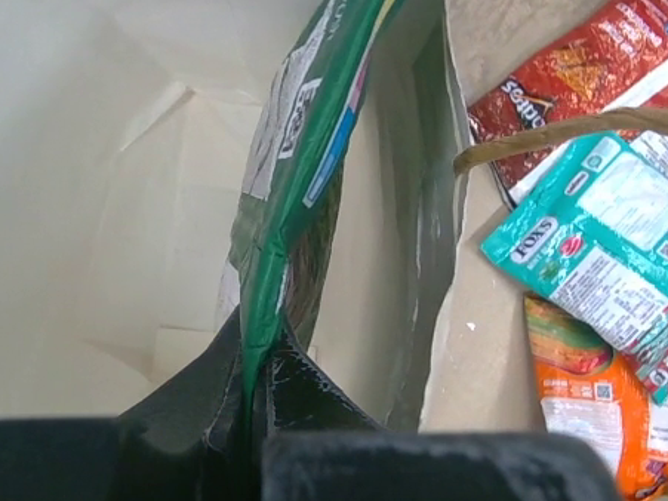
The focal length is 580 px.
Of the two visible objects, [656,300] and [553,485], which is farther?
[656,300]

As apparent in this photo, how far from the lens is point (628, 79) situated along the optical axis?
0.452 m

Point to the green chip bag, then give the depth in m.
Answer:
[322,141], 0.105 m

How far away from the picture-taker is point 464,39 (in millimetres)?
465

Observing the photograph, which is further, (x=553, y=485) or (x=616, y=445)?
(x=616, y=445)

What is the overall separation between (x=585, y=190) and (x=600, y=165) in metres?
0.024

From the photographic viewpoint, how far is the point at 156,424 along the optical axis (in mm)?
74

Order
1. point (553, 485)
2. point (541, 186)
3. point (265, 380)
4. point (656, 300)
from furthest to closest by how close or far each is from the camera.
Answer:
1. point (541, 186)
2. point (656, 300)
3. point (265, 380)
4. point (553, 485)

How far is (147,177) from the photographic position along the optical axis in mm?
423

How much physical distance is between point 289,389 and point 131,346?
1.186 feet

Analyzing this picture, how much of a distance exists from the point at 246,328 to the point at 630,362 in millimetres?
394

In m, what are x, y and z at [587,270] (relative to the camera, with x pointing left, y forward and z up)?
(-0.182, 0.429, -0.014)

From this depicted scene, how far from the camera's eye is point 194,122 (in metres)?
0.430

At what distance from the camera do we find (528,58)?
47.1cm

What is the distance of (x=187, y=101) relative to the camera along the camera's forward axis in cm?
42.8

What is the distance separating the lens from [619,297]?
420 millimetres

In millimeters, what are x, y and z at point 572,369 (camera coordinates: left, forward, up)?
(-172, 434, -86)
